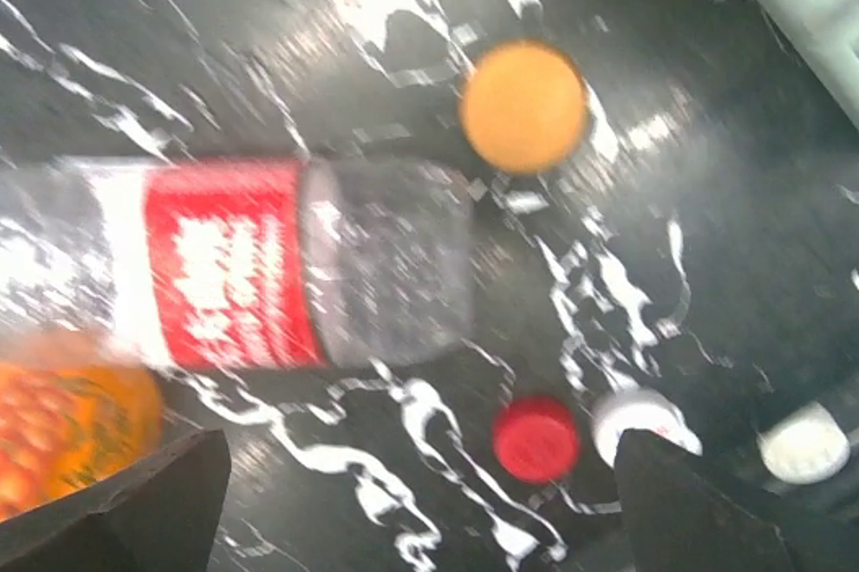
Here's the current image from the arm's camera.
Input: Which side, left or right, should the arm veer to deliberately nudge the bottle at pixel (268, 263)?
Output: Left.
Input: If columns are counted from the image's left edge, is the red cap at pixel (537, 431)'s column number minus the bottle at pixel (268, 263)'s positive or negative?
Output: Positive.
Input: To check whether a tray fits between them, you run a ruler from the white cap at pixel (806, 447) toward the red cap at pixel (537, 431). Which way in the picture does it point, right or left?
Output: Left.
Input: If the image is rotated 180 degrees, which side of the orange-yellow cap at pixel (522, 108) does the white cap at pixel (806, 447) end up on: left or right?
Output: Left.
